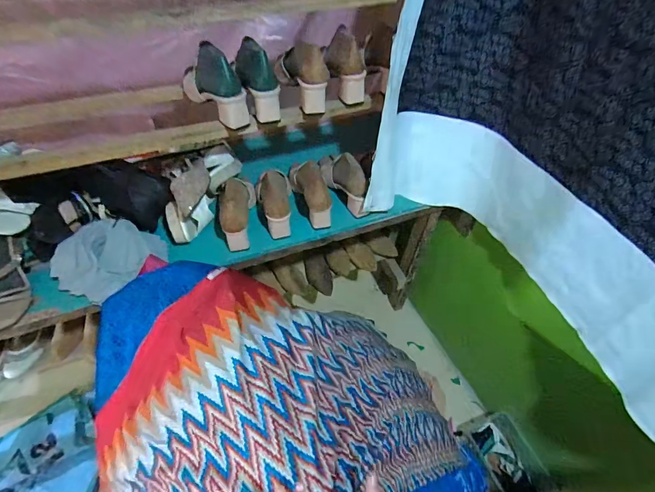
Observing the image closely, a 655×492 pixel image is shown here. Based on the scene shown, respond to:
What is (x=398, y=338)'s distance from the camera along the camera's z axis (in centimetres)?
143.2

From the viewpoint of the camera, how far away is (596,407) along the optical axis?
869 millimetres

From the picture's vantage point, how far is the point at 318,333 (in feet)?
2.368

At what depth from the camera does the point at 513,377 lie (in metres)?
1.070

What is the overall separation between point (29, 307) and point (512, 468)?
1.275 meters

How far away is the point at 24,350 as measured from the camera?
102.1cm

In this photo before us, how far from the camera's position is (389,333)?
4.728ft

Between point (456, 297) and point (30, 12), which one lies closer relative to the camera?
point (30, 12)

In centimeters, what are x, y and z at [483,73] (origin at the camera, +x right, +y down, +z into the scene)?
(33.6, -37.1, 82.0)

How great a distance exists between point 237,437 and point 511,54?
34.01 inches

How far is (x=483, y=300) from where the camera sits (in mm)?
1105

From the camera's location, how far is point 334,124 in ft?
3.711

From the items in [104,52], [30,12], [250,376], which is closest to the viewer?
[250,376]

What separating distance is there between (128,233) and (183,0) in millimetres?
498

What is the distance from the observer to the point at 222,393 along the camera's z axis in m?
0.592

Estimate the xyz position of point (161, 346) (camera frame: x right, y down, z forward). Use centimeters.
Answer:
(-31.1, 18.9, 71.5)

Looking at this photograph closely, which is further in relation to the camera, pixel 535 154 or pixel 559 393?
pixel 559 393

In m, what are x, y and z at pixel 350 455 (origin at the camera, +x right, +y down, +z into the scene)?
(0.029, 0.264, 0.480)

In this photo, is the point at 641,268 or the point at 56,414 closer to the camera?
the point at 641,268

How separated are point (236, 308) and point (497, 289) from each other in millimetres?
717

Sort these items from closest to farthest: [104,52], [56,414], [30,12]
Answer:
[30,12], [104,52], [56,414]

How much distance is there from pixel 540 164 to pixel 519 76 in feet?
0.600

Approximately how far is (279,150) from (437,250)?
0.586 meters
